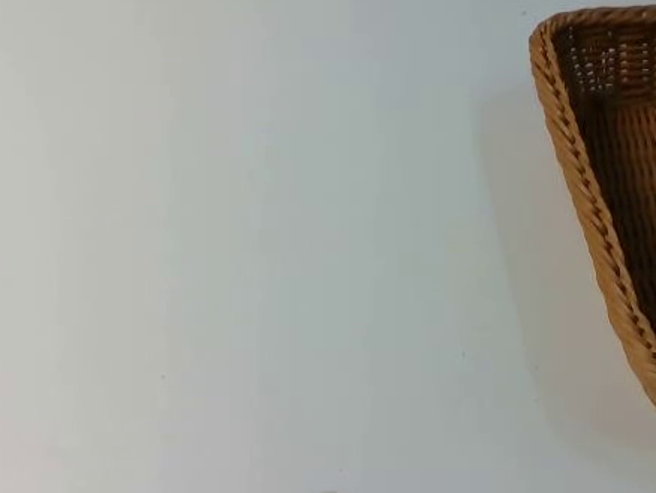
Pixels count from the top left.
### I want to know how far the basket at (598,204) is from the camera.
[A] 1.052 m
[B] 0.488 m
B

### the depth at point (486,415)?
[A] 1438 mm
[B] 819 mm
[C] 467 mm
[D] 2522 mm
C

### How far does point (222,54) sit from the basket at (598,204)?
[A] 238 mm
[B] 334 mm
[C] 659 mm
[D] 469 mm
B

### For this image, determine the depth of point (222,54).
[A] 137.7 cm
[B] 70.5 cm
B

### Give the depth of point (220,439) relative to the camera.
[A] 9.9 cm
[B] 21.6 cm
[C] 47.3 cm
C

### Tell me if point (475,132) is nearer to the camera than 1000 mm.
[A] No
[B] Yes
B

